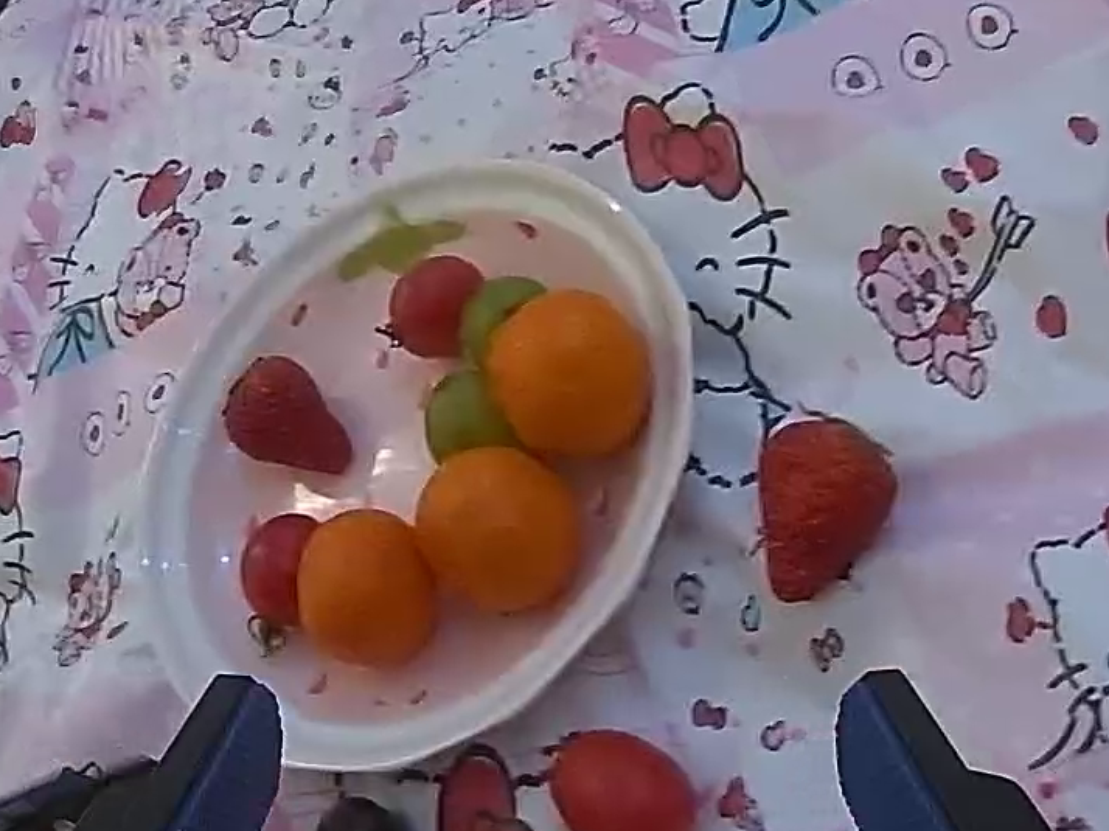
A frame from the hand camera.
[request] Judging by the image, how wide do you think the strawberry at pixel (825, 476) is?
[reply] 2.9 cm.
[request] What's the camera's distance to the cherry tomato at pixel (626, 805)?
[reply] 19.8 cm.
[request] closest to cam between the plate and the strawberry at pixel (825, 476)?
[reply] The strawberry.
